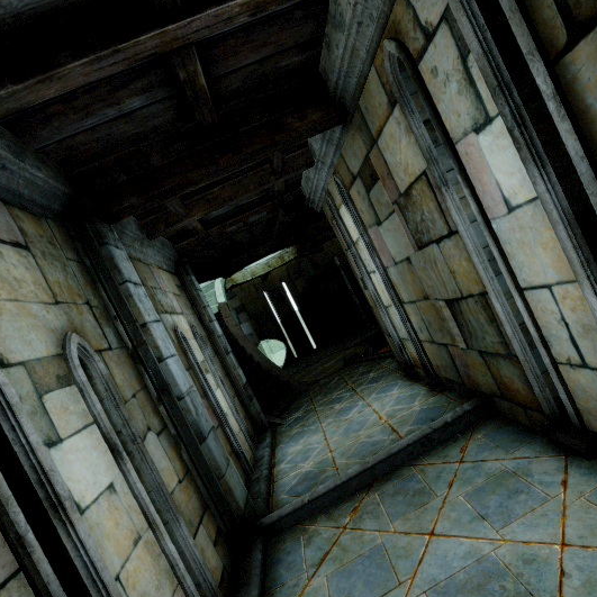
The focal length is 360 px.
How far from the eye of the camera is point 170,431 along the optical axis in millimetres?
3573

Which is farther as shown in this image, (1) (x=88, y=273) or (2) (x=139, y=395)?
(1) (x=88, y=273)

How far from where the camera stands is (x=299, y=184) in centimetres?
754

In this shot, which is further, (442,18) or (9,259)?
(9,259)

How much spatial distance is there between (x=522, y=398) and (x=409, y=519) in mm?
1598

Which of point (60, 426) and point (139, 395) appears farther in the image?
point (139, 395)

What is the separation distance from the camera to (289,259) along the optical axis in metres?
13.4

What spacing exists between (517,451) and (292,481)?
115 inches

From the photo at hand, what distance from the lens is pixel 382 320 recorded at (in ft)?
23.0

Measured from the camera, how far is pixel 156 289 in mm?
5516

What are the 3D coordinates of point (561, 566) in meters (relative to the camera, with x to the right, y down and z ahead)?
(1.60, 1.63, 2.03)

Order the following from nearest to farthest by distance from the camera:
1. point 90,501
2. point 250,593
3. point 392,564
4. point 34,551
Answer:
point 34,551, point 90,501, point 392,564, point 250,593

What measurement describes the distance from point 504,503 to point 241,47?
174 inches

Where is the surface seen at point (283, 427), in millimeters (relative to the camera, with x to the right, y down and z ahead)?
(-288, 2729, 7503)

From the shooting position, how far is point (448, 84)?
2.53 metres

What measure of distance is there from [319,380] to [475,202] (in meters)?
8.06

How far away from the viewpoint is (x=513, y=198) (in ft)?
7.86

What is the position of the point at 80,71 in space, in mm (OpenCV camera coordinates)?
(-1388, -1451, 2458)

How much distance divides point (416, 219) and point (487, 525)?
2.87 metres

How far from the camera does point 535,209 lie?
88.7 inches

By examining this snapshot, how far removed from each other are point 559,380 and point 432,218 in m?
1.81

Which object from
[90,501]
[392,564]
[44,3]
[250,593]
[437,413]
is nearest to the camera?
[90,501]

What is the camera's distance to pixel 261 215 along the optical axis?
24.5 ft
